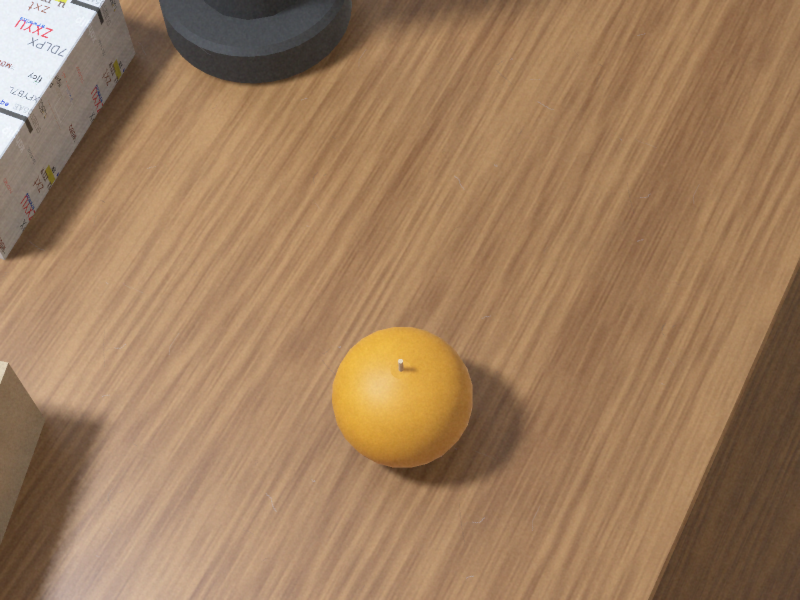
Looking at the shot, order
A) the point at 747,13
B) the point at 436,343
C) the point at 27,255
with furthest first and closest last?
the point at 747,13, the point at 27,255, the point at 436,343

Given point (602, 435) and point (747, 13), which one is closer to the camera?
point (602, 435)

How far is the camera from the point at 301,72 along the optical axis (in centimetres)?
86.7

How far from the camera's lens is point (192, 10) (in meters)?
0.852

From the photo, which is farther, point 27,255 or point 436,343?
point 27,255

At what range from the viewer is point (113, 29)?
0.841 metres

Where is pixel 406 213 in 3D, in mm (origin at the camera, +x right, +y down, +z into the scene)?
(4, -52, 821)

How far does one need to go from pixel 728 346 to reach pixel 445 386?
18.0 cm

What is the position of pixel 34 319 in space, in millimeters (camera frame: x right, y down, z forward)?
(-211, 11, 794)

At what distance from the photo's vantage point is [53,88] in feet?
2.612

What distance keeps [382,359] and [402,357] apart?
1.0 centimetres

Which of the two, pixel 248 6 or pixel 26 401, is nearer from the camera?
pixel 26 401

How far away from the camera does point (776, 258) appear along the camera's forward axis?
0.801m

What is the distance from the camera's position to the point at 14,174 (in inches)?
31.02

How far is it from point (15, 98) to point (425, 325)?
268 millimetres

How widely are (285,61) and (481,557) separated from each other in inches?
13.03

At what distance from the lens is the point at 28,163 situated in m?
0.799

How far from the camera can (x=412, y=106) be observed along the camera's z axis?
85.7 centimetres

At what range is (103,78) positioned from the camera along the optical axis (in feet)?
2.791

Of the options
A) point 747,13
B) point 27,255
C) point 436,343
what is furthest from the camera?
point 747,13

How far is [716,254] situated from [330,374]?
237 millimetres

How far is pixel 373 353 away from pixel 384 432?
41 millimetres

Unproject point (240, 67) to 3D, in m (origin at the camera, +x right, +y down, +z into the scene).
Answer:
(-0.099, -0.144, 0.850)
